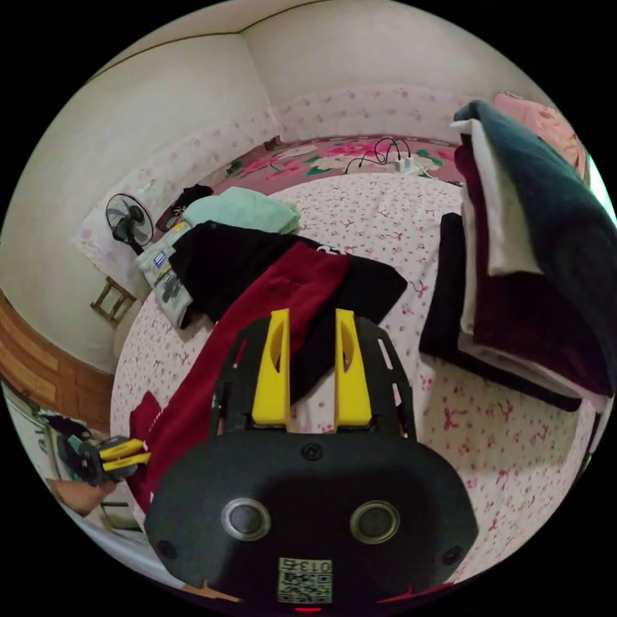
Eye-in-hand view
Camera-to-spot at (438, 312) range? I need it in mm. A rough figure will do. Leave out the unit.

158

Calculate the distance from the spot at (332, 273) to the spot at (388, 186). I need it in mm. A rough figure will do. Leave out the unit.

357

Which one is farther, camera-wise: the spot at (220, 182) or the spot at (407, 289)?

spot at (220, 182)

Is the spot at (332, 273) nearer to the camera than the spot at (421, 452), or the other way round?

spot at (421, 452)

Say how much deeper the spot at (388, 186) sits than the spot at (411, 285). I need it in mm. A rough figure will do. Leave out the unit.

147

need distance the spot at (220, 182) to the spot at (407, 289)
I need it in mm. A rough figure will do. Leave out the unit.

1729

